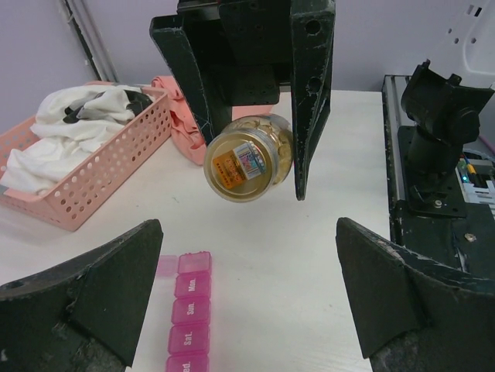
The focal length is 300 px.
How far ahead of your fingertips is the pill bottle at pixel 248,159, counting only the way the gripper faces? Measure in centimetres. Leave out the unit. 3.0
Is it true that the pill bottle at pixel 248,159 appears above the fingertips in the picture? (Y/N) Y
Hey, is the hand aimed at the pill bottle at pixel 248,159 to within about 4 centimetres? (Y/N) Y
